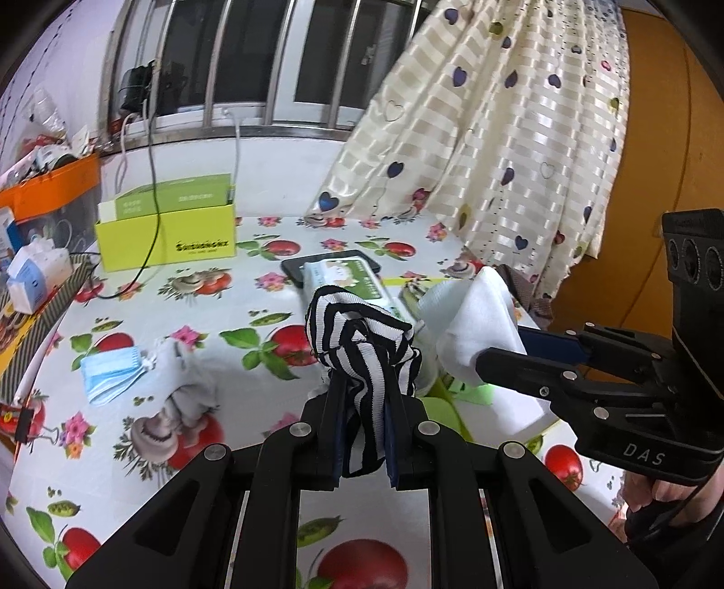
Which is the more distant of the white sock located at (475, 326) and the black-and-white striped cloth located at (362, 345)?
the white sock
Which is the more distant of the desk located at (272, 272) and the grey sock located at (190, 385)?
the desk
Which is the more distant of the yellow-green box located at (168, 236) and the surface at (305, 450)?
the yellow-green box located at (168, 236)
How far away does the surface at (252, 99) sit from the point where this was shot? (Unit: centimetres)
roughly 51 centimetres
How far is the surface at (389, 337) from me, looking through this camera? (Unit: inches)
roughly 5 inches
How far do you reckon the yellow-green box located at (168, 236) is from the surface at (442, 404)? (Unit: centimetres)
roughly 46 centimetres
